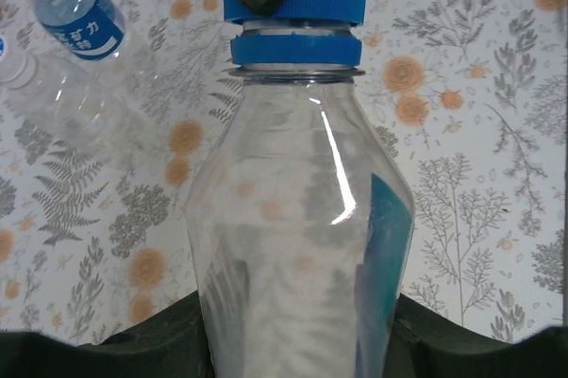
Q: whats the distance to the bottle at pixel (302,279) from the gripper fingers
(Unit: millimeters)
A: About 73 millimeters.
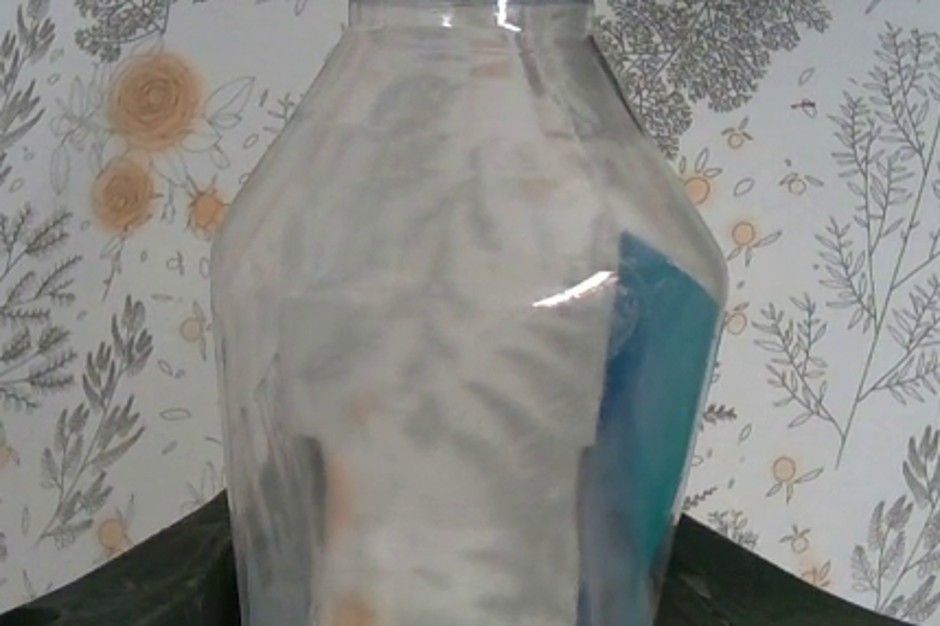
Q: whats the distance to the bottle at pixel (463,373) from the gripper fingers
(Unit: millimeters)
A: About 74 millimeters.
